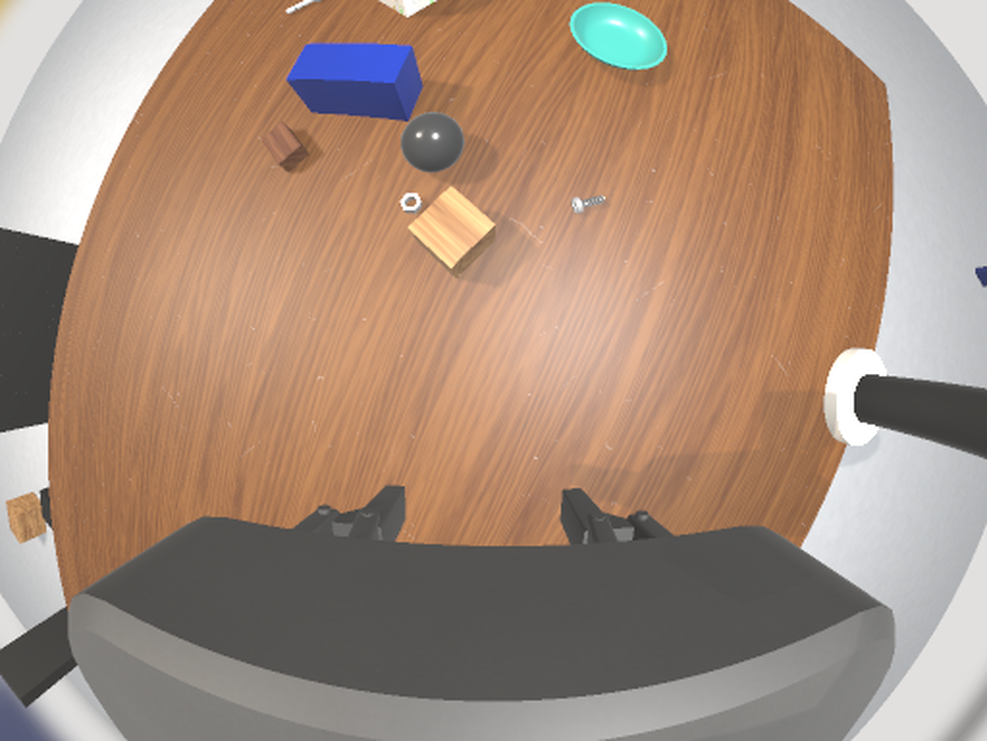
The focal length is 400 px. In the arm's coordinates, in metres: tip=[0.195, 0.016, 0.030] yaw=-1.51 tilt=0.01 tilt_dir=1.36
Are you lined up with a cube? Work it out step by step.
Cube: at (453, 232)
Where the gripper would land: (486, 439)
Gap right in the picture: about -0.021 m
Gap up in the picture: about 0.130 m
Picture right, in the arm's axes = (cos(yaw), sin(yaw)) = (cos(-1.51), sin(-1.51)) = (0.061, -0.998)
Picture up, in the arm's axes = (-sin(yaw), cos(yaw)) = (0.998, 0.061)
Move = gap right * picture right + gap up * picture up = -0.021 * (0.061, -0.998) + 0.130 * (0.998, 0.061) = (0.128, 0.029) m
New position = tip + move = (0.195, 0.016) + (0.128, 0.029) = (0.323, 0.045) m
Length of the move = sqrt(0.128^2 + 0.029^2) = 0.131 m
Lined up (within 0.02 m)? 0.131 >= 0.02, so no
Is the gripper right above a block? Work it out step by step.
Block: at (357, 80)
Where the gripper would land: (486, 439)
Gap right in the picture: about -0.091 m
Gap up in the picture: about 0.239 m
Picture right, in the arm's axes = (cos(yaw), sin(yaw)) = (cos(-1.51), sin(-1.51)) = (0.061, -0.998)
Picture up, in the arm's axes = (-sin(yaw), cos(yaw)) = (0.998, 0.061)
Move = gap right * picture right + gap up * picture up = -0.091 * (0.061, -0.998) + 0.239 * (0.998, 0.061) = (0.233, 0.105) m
New position = tip + move = (0.195, 0.016) + (0.233, 0.105) = (0.428, 0.121) m
Length of the move = sqrt(0.233^2 + 0.105^2) = 0.256 m
Lined up (within 0.02 m)? 0.256 >= 0.02, so no
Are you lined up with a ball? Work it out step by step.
Ball: at (432, 141)
Where the gripper would land: (486, 439)
Gap right in the picture: about -0.038 m
Gap up in the picture: about 0.190 m
Picture right, in the arm's axes = (cos(yaw), sin(yaw)) = (cos(-1.51), sin(-1.51)) = (0.061, -0.998)
Picture up, in the arm's axes = (-sin(yaw), cos(yaw)) = (0.998, 0.061)
Move = gap right * picture right + gap up * picture up = -0.038 * (0.061, -0.998) + 0.190 * (0.998, 0.061) = (0.187, 0.050) m
New position = tip + move = (0.195, 0.016) + (0.187, 0.050) = (0.382, 0.066) m
Length of the move = sqrt(0.187^2 + 0.050^2) = 0.194 m
Lined up (within 0.02 m)? 0.194 >= 0.02, so no
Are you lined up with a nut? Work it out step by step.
Nut: at (409, 197)
Where the gripper would land: (486, 439)
Gap right in the picture: about -0.057 m
Gap up in the picture: about 0.166 m
Picture right, in the arm's axes = (cos(yaw), sin(yaw)) = (cos(-1.51), sin(-1.51)) = (0.061, -0.998)
Picture up, in the arm's axes = (-sin(yaw), cos(yaw)) = (0.998, 0.061)
Move = gap right * picture right + gap up * picture up = -0.057 * (0.061, -0.998) + 0.166 * (0.998, 0.061) = (0.162, 0.067) m
New position = tip + move = (0.195, 0.016) + (0.162, 0.067) = (0.357, 0.083) m
Length of the move = sqrt(0.162^2 + 0.067^2) = 0.175 m
Lined up (within 0.02 m)? 0.175 >= 0.02, so no
